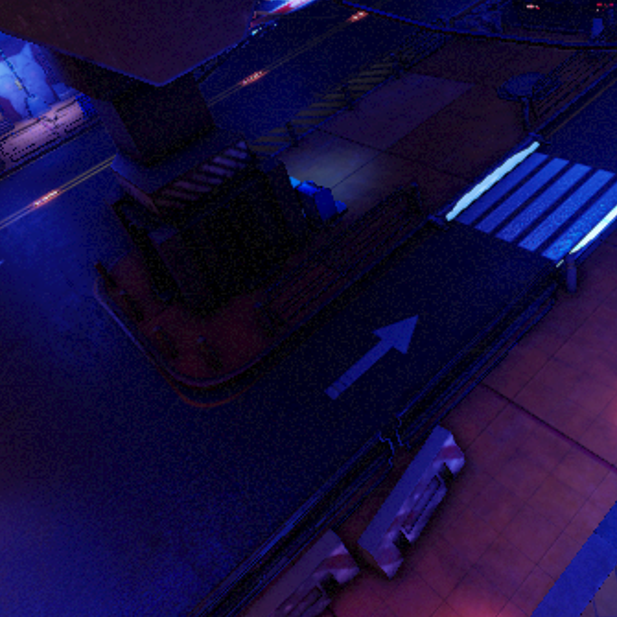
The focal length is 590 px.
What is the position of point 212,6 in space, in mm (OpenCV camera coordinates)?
(-1506, -4794, 8857)

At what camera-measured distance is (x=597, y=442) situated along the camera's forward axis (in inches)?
423

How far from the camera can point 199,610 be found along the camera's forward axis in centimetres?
968

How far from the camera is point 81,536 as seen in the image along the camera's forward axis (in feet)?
42.7

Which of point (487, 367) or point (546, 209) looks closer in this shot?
point (487, 367)

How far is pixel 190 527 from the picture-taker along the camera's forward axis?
12.4 meters

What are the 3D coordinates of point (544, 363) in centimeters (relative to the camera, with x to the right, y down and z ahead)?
(487, 107, 1216)

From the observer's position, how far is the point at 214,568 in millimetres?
11647

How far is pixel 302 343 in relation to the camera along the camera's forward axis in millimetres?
14885

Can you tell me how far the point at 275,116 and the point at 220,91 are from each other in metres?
5.59

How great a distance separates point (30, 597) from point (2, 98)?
29.1 m

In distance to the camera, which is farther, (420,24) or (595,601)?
(595,601)

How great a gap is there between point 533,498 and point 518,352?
10.4 feet

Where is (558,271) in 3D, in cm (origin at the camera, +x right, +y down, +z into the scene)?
(543, -85, 1254)

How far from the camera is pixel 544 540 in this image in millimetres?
9966

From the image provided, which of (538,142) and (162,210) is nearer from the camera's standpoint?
(162,210)

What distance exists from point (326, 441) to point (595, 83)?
49.6ft

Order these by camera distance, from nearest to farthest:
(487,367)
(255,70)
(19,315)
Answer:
(487,367) < (19,315) < (255,70)

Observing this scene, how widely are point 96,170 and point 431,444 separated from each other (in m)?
20.9

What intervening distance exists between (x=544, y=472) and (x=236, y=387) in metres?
7.11

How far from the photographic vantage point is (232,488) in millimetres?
12678

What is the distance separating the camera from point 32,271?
21286 mm

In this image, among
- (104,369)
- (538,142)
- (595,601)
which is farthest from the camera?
(538,142)
